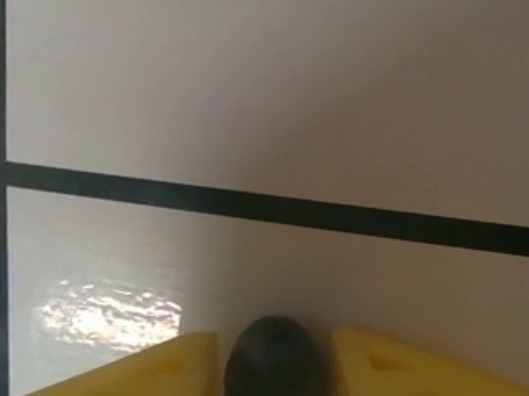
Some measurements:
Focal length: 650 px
measured fingertip distance to the black earbud @ (274, 377) - 0.3 centimetres.
